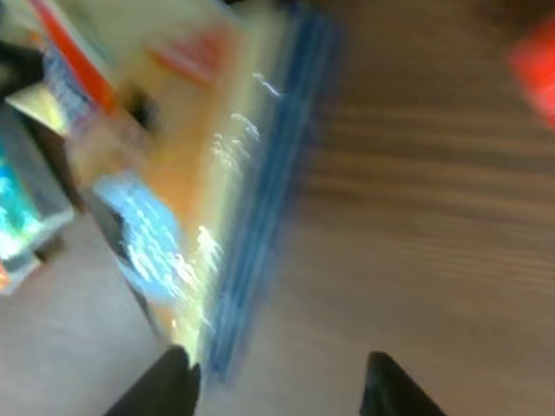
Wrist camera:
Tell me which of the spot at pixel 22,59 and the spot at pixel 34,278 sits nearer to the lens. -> spot at pixel 22,59
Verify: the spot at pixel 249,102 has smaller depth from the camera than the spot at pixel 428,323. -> yes
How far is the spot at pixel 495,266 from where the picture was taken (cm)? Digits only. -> 19.5
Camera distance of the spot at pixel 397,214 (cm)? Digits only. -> 20.9
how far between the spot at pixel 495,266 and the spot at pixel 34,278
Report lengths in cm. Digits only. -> 27.9
